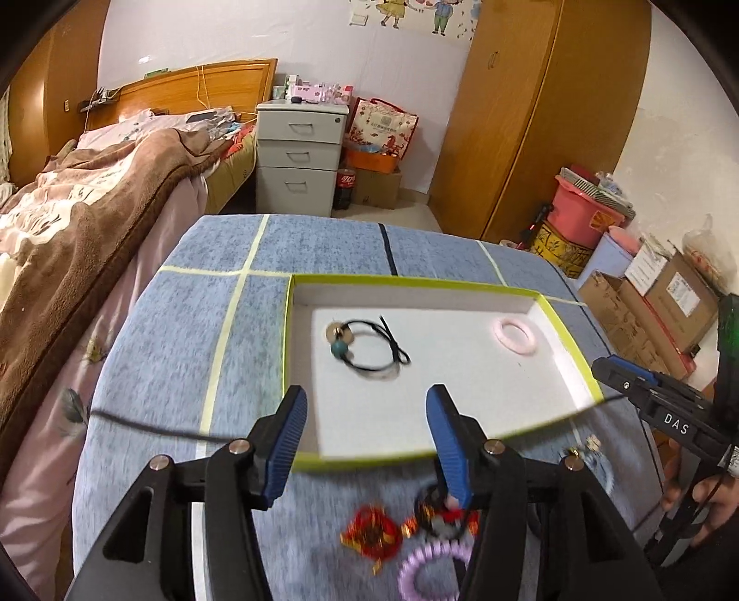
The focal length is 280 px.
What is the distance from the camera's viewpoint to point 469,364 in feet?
0.77

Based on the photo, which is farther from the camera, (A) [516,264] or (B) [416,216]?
(B) [416,216]

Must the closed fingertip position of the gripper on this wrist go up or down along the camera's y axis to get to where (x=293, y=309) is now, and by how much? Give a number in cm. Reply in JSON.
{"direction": "up", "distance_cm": 4.2}

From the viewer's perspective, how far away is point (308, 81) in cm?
115.4

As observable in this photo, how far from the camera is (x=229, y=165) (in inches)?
34.17

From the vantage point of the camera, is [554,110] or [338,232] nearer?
[338,232]

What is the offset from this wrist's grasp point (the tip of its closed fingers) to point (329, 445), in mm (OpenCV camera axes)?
(-22, 46, 37)

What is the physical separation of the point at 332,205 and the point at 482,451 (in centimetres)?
154.4

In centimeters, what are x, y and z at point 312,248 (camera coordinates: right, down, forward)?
(-5.9, -7.9, 31.1)

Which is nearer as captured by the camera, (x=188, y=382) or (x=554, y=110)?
(x=188, y=382)

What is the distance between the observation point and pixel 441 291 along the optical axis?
0.868 ft

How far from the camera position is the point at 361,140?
1319 mm

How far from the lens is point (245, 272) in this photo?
10.46 inches

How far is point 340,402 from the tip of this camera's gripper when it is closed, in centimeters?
6.7

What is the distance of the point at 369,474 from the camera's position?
159 mm

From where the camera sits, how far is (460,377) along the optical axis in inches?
8.79

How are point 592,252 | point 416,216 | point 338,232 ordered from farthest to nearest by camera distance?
point 416,216 → point 592,252 → point 338,232

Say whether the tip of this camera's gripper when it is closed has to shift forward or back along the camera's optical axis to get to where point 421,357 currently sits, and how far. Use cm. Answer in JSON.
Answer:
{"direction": "forward", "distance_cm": 10.1}

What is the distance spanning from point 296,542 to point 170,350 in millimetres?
167

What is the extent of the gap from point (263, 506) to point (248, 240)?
0.30 m

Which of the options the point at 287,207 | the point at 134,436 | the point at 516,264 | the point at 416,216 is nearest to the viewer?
the point at 134,436

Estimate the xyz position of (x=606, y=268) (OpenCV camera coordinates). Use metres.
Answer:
(0.866, -0.179, 0.734)

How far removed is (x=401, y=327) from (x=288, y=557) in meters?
0.20

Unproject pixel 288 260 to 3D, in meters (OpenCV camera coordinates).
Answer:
(-0.081, -0.061, 0.289)

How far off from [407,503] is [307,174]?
1.32 meters

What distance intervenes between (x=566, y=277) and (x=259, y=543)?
0.54 m

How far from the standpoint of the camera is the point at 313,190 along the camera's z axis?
1.24m
